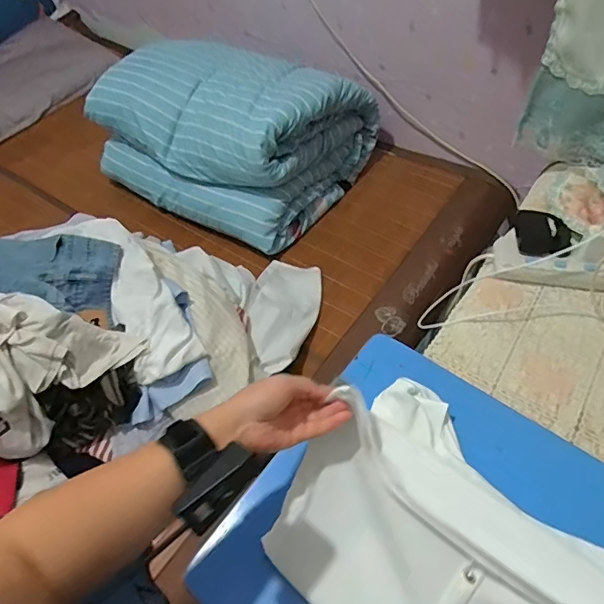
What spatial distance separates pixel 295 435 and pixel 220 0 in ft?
5.144

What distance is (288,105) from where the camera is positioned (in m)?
1.060

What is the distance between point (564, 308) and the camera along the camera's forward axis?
2.366 ft

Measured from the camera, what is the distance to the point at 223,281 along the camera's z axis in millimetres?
1060

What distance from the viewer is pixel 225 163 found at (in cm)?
114.2

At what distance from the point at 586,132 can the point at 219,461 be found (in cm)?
79.6

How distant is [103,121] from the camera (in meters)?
1.319

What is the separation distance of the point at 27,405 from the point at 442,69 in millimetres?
1236

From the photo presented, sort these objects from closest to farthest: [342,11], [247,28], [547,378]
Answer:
[547,378], [342,11], [247,28]

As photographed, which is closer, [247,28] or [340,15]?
[340,15]

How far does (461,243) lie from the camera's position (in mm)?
1227

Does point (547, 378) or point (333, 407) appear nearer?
point (333, 407)

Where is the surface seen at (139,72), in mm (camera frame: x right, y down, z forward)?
(-423, -599, 1242)

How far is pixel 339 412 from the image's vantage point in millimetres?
469

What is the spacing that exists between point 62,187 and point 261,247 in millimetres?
951

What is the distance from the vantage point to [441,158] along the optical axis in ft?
4.809

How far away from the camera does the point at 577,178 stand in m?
0.819

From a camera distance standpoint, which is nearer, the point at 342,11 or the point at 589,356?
the point at 589,356

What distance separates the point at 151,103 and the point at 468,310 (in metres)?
1.007

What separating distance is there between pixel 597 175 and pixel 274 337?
67.6cm

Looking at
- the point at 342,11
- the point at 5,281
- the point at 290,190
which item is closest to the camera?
the point at 5,281

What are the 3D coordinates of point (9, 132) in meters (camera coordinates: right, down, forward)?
(-1.021, -0.594, 1.665)

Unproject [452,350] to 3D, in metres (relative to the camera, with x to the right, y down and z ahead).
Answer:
(0.217, 0.070, 0.690)
